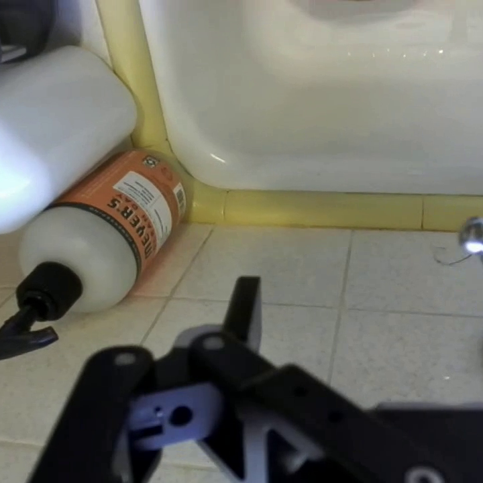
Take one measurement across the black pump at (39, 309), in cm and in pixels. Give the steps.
Physical size ≈ 5.7 cm
Endpoints: (3, 359), (69, 270)
Apparent size = √((69 - 3)² + (359 - 270)²) = 111 px
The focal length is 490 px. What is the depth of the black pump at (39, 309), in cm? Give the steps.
Distance from the camera = focal length × physical size / apparent size = 490 × 5.7 / 111 = 25.2 cm
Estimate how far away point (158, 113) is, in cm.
36.2
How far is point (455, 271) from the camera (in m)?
0.32
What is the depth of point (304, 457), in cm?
8.1
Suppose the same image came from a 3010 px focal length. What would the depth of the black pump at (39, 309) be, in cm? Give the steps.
Distance from the camera = focal length × physical size / apparent size = 3010 × 5.7 / 111 = 154.6 cm
